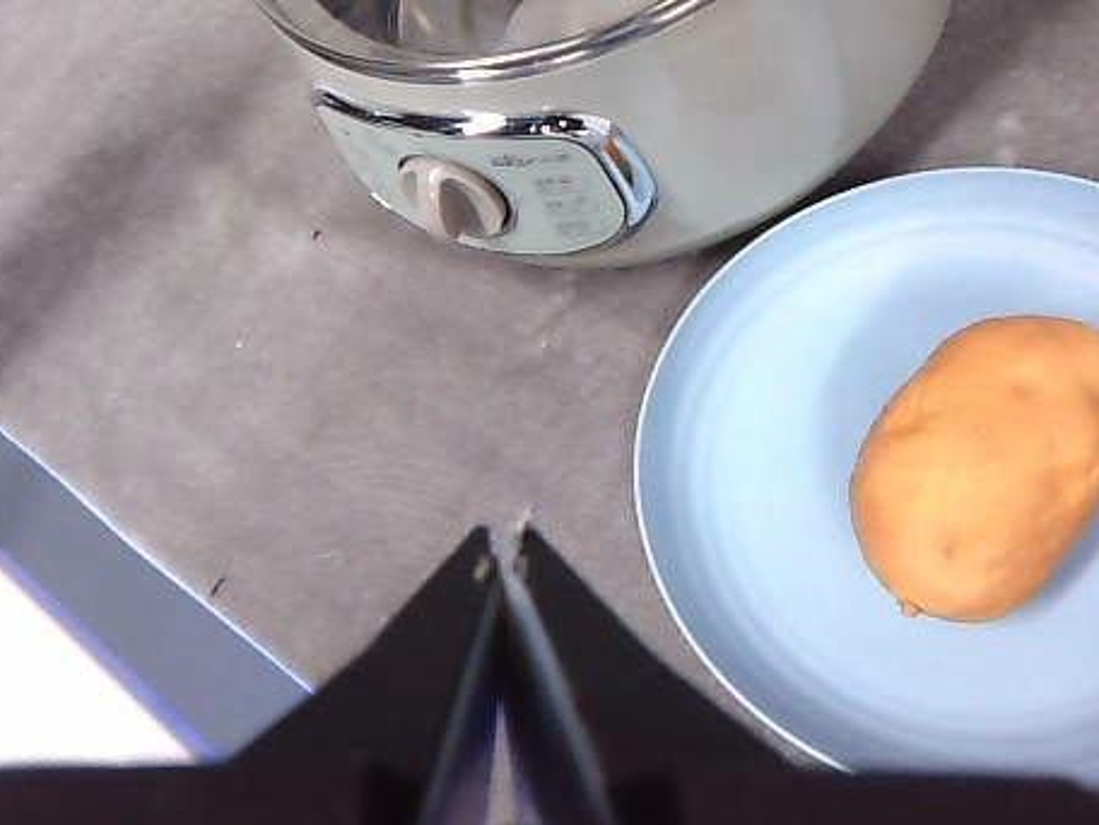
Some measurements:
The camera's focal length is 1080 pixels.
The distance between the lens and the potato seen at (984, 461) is 29.2 centimeters.
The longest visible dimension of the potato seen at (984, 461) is 9.2 centimeters.
